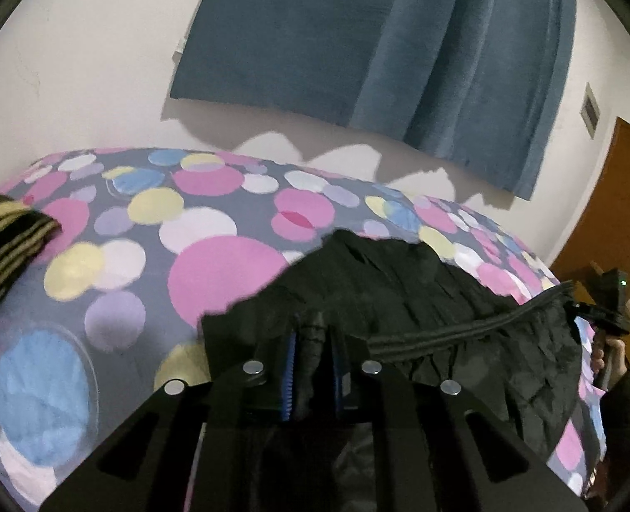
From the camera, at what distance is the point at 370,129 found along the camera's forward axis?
24.75 inches

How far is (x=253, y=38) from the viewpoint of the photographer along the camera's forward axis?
1.314ft

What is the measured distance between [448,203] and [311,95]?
1.851 ft

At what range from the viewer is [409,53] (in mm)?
494

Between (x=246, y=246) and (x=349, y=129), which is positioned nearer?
(x=246, y=246)

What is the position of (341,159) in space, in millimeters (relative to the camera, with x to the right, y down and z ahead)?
(82, -296, 751)

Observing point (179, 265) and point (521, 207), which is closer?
point (179, 265)

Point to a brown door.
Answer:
(605,218)

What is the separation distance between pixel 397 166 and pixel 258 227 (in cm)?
61.1

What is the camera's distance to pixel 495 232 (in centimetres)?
79.4

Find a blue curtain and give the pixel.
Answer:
[396, 46]

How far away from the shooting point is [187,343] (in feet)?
0.708

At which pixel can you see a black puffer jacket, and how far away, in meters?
[396, 284], 0.358 meters

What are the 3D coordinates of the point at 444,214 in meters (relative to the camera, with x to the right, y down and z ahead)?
(0.387, -0.124, 0.691)

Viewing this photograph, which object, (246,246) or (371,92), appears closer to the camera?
(246,246)

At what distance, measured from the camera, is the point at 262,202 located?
1.489ft

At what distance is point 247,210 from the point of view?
0.421m

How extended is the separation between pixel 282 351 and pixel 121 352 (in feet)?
0.670

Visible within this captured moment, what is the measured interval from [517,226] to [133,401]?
5.813ft

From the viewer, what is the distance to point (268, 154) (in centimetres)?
68.8
